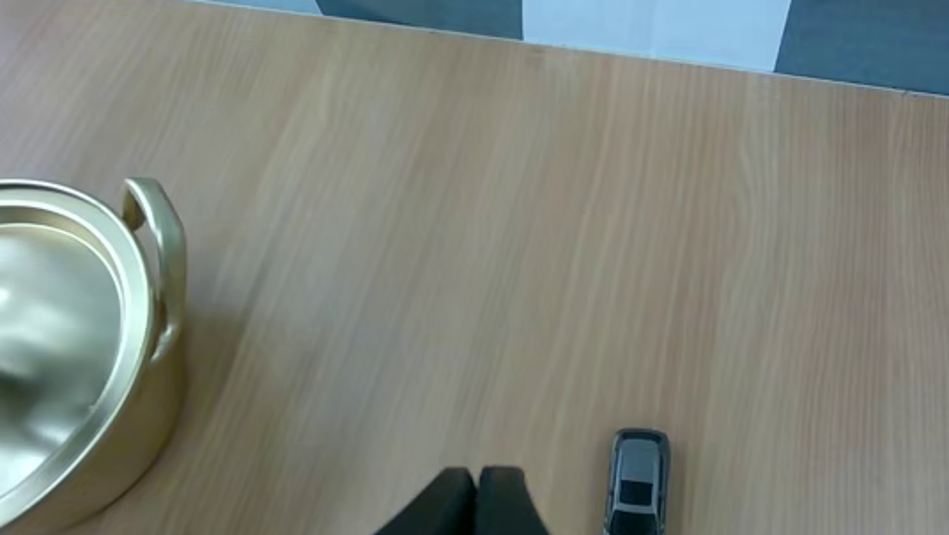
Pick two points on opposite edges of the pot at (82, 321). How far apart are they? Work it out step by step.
Physical size ≈ 14.4 cm
Opposite edges: (85, 195), (85, 516)
Apparent size = 516 - 195 = 321 px
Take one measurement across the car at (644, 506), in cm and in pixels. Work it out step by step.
Physical size ≈ 2.5 cm
Opposite edges: (607, 505), (665, 508)
Apparent size = √((665 - 607)² + (508 - 505)²) = 58 px
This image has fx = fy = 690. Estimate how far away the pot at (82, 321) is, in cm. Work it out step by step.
Depth = focal length · physical size / apparent size = 690 · 14.4 / 321 = 31.0 cm
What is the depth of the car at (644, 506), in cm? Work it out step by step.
Depth = focal length · physical size / apparent size = 690 · 2.5 / 58 = 29.7 cm
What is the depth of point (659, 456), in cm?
30.2
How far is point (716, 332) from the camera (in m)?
0.346
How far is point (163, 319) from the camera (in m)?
0.292
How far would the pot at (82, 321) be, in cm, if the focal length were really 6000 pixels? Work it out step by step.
Depth = focal length · physical size / apparent size = 6000 · 14.4 / 321 = 269.2 cm
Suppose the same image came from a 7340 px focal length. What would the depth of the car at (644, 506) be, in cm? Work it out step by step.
Depth = focal length · physical size / apparent size = 7340 · 2.5 / 58 = 316.4 cm
